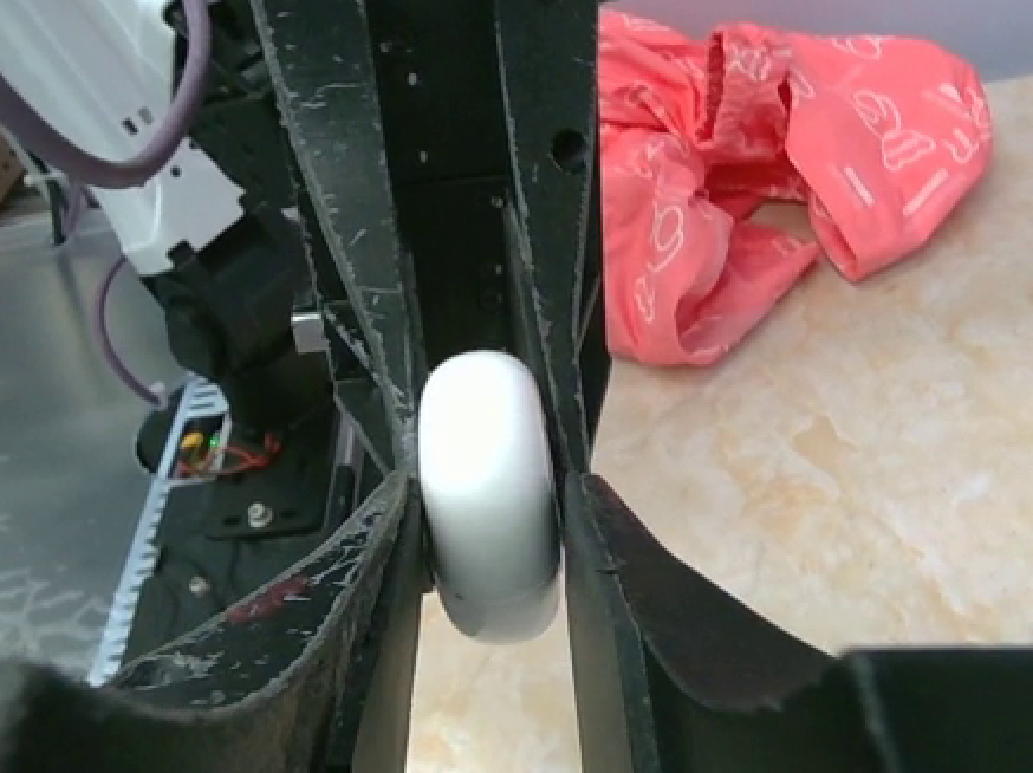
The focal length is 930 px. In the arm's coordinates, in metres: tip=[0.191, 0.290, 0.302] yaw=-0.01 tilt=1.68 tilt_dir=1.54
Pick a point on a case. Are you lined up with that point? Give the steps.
Case: at (488, 464)
Going straight down, the gripper lands at: (501, 490)
Gap right in the image ≈ 0.000 m
Gap up in the image ≈ -0.006 m, after correcting for the viewing angle (in raw pixels, the point is above the landing spot)
Image right, in the arm's axes = (cos(yaw), sin(yaw)) = (cos(-0.01), sin(-0.01)) = (1.000, -0.010)
Image up, in the arm's axes = (-sin(yaw), cos(yaw)) = (0.010, 1.000)
Move = gap right × image right + gap up × image up = 0.000 × (1.000, -0.010) + (-0.006) × (0.010, 1.000) = (0.000, -0.006) m
Target = tip + move = (0.191, 0.290) + (0.000, -0.006) = (0.191, 0.284) m
Length of the move = √(0.000² + (-0.006)²) = 0.006 m
Lined up (within 0.02 m)? 0.006 < 0.02, so yes
